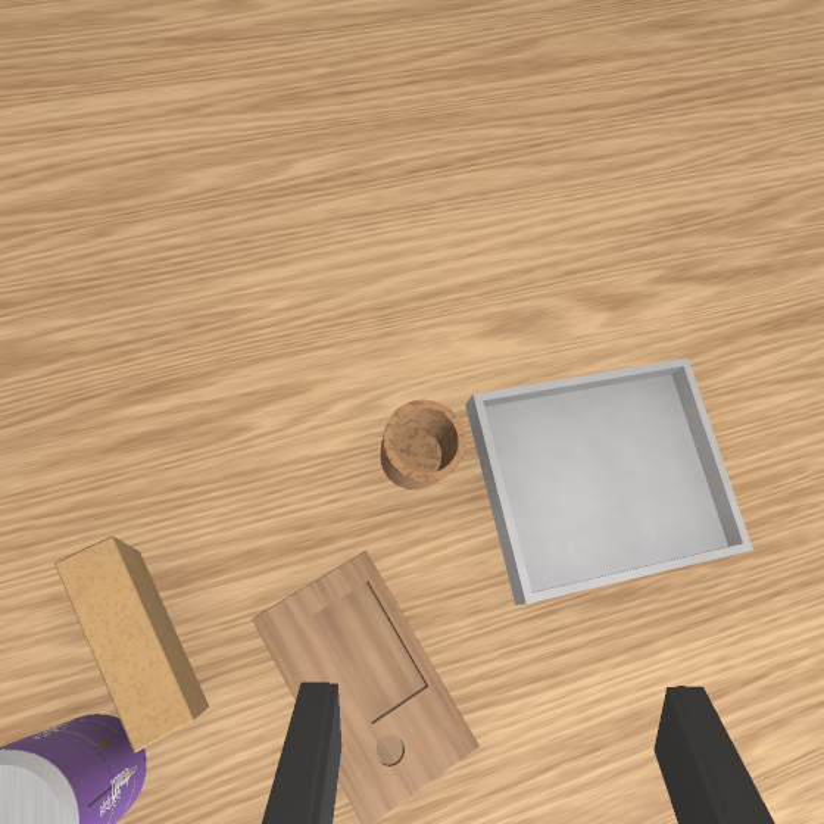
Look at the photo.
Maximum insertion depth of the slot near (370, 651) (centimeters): 1.0
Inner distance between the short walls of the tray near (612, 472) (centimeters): 13.5
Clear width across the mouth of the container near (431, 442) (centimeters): 3.7
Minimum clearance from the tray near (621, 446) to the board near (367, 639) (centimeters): 6.0
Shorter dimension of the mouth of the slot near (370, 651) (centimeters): 3.5
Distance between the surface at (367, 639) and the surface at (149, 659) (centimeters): 12.3
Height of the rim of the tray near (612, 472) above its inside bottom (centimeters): 1.6
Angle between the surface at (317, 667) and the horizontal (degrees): 0
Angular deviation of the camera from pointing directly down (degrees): 19
